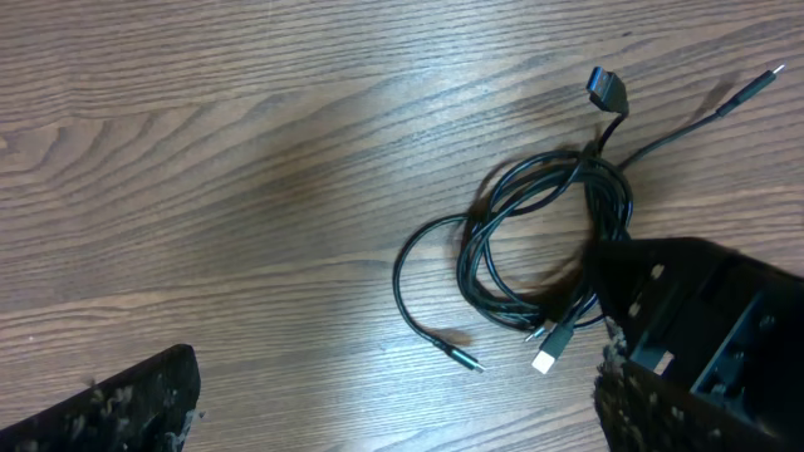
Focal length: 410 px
Query: If the thin black plug at x=763, y=80 were knocked straight sideways toward the closer of the photo's left and right edges, which edge would it head for, right or left?
Result: right
Query: If the small plug at x=559, y=337 is struck on the side facing away from the thin black plug at x=763, y=80, which way does it get knocked from the camera's view, right or left?
Result: right
